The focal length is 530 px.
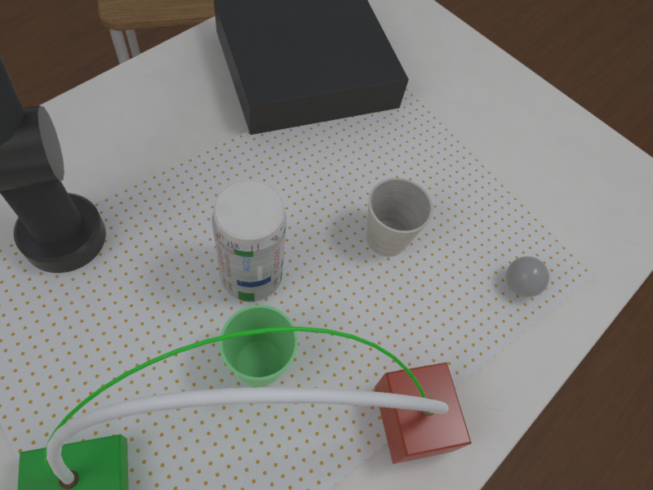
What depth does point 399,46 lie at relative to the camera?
0.875 m

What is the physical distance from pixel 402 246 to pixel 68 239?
0.388 metres

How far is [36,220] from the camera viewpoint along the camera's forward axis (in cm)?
55.5

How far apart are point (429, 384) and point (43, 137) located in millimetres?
436

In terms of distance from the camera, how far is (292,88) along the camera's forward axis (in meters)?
0.721

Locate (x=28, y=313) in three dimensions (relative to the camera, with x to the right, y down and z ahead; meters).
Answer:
(-0.334, 0.076, 0.599)

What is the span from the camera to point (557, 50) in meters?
2.097

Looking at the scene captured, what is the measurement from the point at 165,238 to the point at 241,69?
0.255 metres

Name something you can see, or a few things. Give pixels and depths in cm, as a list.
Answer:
- ball [527,277]: 63.7 cm
- cup [396,213]: 68.8 cm
- box [307,60]: 74.9 cm

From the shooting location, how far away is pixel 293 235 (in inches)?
26.87

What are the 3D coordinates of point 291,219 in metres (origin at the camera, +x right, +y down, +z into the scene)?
(-0.045, -0.033, 0.694)

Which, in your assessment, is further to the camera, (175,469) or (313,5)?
(313,5)

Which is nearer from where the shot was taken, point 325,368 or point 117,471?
point 117,471

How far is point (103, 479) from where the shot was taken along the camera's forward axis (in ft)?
1.637

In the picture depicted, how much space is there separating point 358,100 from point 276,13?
0.603 feet

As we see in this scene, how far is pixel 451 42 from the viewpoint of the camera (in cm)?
89.4

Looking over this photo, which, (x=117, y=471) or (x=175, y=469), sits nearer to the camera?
(x=117, y=471)

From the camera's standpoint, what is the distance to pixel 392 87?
2.489 feet
